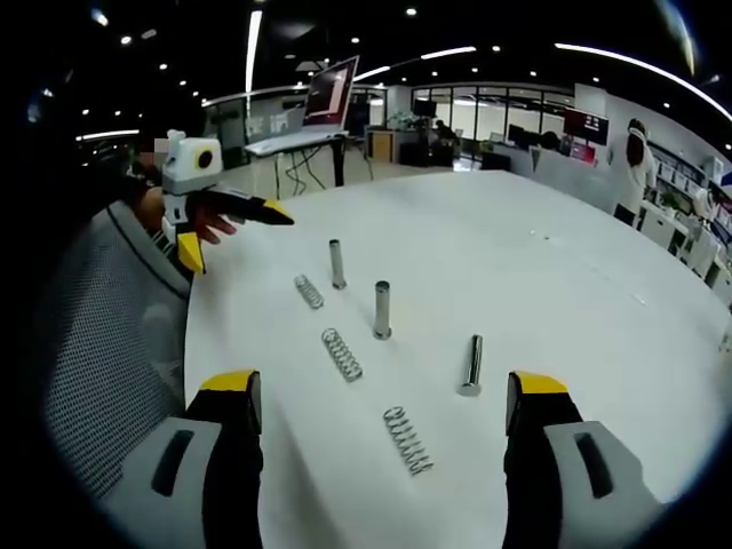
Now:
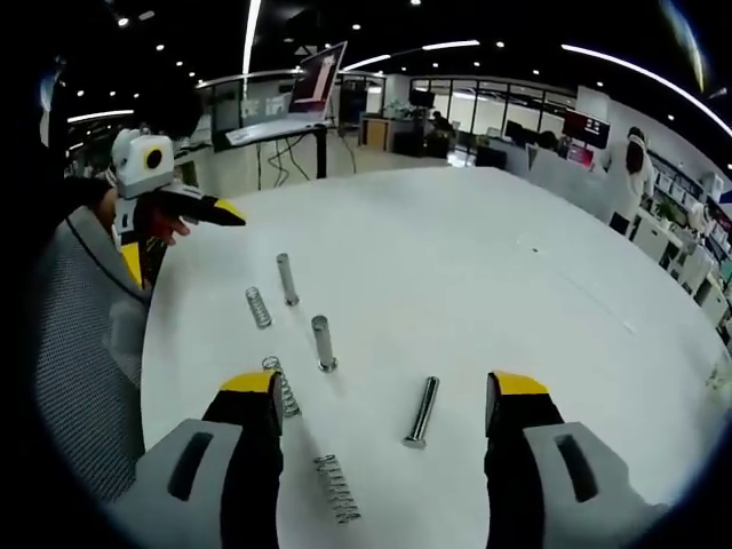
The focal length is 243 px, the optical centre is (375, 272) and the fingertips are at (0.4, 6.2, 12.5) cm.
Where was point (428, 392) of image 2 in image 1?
[475, 346]
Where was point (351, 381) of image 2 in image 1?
[405, 345]
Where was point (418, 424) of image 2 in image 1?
[473, 370]
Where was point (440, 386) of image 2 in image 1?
[483, 343]
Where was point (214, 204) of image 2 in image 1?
[263, 204]
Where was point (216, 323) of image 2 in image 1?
[267, 308]
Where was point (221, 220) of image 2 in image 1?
[269, 219]
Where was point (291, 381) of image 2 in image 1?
[351, 348]
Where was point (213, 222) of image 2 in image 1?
[260, 221]
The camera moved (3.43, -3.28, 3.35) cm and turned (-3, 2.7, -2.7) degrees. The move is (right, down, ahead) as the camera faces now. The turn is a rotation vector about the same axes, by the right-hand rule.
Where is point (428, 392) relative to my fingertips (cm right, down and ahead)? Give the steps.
Match in image 1: (475, 346)
Lens distortion: small
With the camera's turn undone = (475, 346) rotated by (3, -2.7, 2.7) degrees = (457, 335)
Parallax in y = 335 - 392 = -57 px
Pixels from centre = 335 - 272 = 63 px
Depth = (focal length * move down - pixels from centre * move ahead) / parallax = (243 * (-3.28) - 63 * 3.35) / (-57) = (-797.04 - 211.05) / (-57) = -1008.09 / (-57) = 17.7 cm
Right of the camera ≈ 4.3 cm
Down from the camera ≈ 9.8 cm
Offset = (right, down, depth) - fingertips = (4.3, 9.8, 17.7) - (0.4, 6.2, 12.5) = (3.9, 3.6, 5.2) cm
Between the fingers? no
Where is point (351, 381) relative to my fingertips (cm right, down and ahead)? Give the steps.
Match in image 1: (405, 345)
Lens distortion: too large to triangulate
Depth by eye ≈ 18.1 cm
Right of the camera ≈ -1.9 cm
Down from the camera ≈ 8.8 cm
Offset = (right, down, depth) - fingertips = (-1.9, 8.8, 18.1) - (0.4, 6.2, 12.5) = (-2.3, 2.6, 5.6) cm
Between the fingers? no
